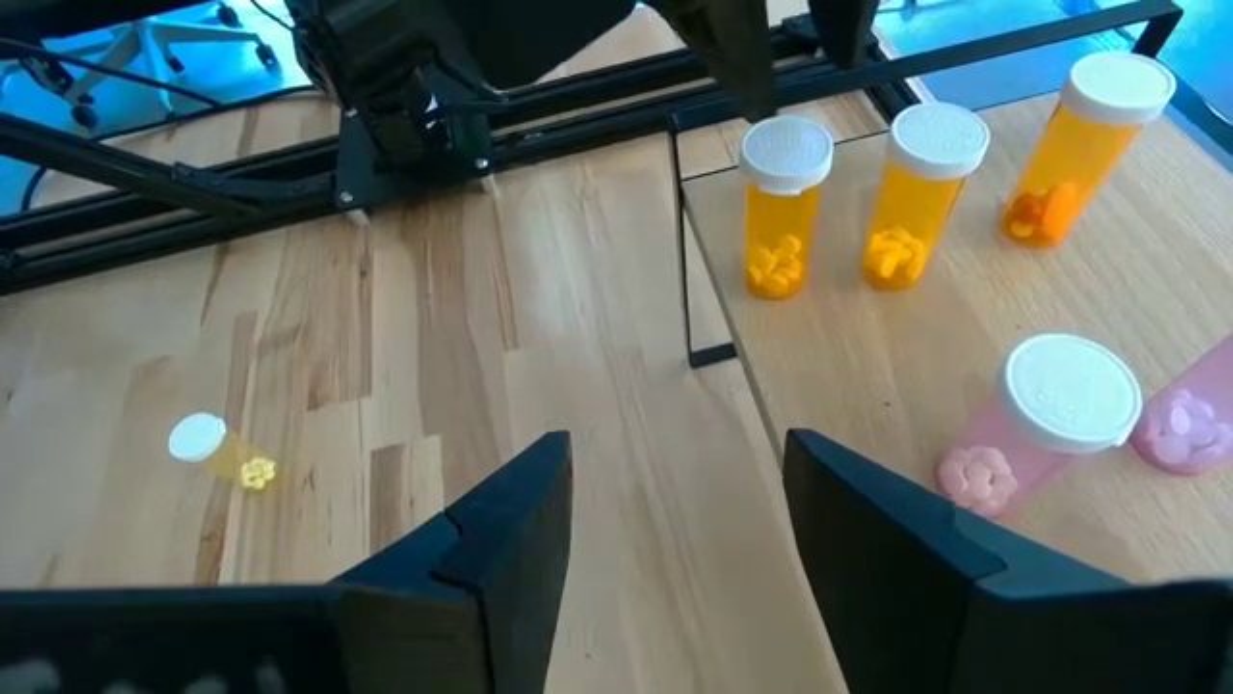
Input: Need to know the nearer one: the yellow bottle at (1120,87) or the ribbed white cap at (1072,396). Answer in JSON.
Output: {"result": "ribbed white cap"}
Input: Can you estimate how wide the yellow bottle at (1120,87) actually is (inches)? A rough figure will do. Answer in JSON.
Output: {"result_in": 1}
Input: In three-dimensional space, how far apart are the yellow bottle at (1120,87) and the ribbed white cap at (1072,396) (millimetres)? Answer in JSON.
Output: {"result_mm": 111}
